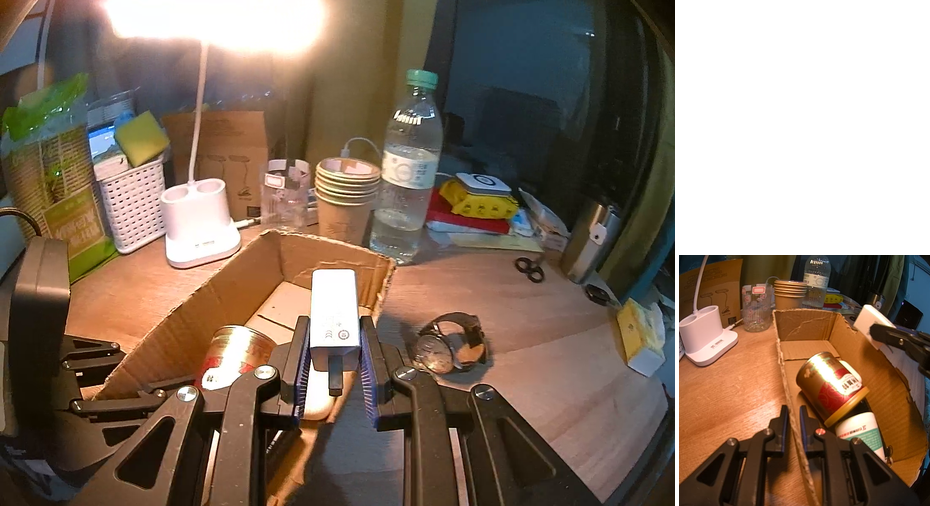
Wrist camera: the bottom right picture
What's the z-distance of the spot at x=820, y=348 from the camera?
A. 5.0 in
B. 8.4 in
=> B
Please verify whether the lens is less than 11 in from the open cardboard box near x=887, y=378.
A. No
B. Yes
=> B
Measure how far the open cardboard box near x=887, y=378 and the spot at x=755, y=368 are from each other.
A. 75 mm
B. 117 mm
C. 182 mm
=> C
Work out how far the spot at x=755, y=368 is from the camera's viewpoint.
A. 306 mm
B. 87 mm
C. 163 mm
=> C
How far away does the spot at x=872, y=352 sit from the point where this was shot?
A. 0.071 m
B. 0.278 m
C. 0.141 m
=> C
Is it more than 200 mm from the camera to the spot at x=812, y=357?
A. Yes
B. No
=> B
